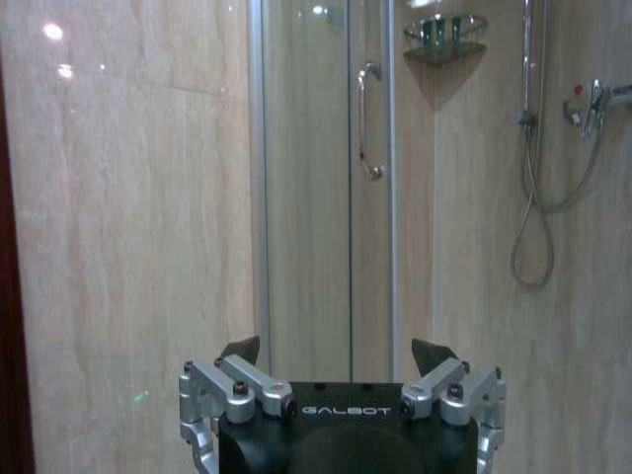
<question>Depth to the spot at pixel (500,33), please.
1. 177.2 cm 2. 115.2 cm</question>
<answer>2</answer>
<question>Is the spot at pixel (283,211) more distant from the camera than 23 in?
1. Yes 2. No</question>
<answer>1</answer>
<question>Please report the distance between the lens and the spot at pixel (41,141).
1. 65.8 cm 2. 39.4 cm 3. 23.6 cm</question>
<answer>1</answer>
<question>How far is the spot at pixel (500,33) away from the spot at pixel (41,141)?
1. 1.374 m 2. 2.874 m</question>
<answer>1</answer>
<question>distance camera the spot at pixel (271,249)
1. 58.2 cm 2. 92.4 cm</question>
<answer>2</answer>
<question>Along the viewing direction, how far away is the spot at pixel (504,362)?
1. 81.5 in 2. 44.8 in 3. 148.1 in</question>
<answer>2</answer>
